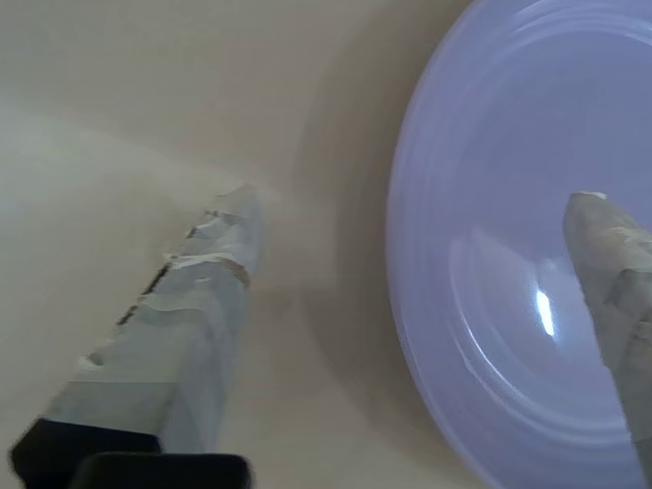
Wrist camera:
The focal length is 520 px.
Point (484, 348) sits 17cm from the camera.
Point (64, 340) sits 15cm from the camera.
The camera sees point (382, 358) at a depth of 17cm.
